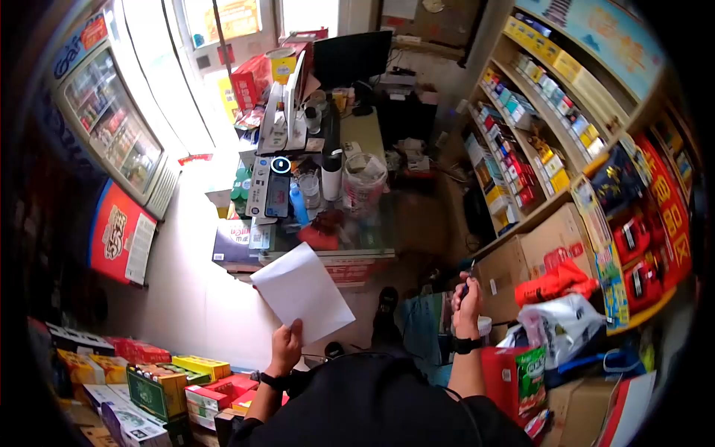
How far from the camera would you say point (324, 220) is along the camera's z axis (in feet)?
2.590

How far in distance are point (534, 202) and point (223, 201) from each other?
5.710ft

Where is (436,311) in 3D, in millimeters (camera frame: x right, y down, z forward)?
(393, 444, 1035)

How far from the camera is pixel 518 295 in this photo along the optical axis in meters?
0.620

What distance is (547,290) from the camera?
0.517 meters

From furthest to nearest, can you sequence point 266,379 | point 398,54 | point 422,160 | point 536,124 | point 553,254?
point 422,160
point 398,54
point 536,124
point 553,254
point 266,379

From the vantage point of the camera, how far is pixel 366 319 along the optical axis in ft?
4.858

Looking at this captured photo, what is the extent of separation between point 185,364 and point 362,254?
121.5 cm

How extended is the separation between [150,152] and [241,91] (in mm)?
1412

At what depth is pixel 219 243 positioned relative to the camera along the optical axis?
101.3cm

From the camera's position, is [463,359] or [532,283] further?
[532,283]

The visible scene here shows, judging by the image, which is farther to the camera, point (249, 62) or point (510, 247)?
point (249, 62)

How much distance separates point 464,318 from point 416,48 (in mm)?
1494

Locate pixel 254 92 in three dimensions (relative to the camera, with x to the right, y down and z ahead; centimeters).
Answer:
(-60.4, -76.3, 108.9)

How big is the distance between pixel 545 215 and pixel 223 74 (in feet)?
6.965

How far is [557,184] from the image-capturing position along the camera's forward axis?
605mm

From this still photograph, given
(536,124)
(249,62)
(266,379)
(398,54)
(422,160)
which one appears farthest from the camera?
(422,160)

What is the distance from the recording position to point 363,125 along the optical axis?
1077 mm

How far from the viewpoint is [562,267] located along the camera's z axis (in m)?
0.461

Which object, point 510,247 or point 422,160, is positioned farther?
point 422,160

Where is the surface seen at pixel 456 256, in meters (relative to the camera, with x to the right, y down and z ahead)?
(0.644, 0.223, 1.396)

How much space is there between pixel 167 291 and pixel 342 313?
2110 millimetres

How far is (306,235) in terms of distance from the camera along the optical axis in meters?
0.859
